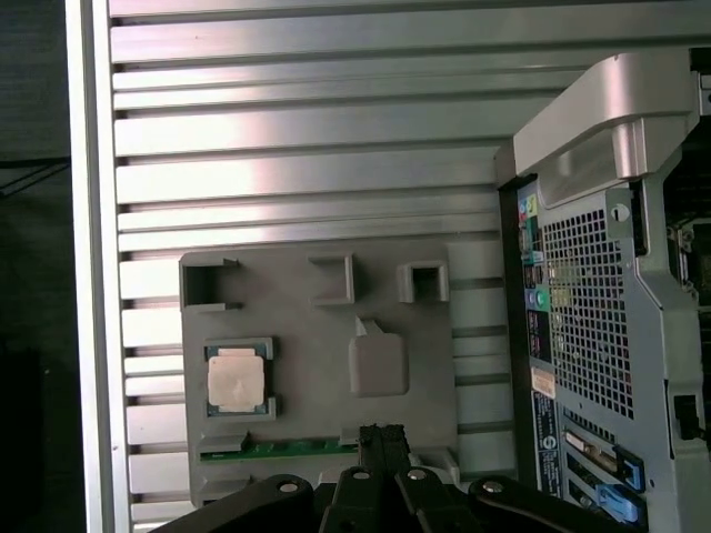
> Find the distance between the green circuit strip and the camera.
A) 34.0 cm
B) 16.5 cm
A)
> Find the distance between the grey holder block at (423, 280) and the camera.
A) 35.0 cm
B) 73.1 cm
A)
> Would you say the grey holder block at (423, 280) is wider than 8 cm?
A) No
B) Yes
A)
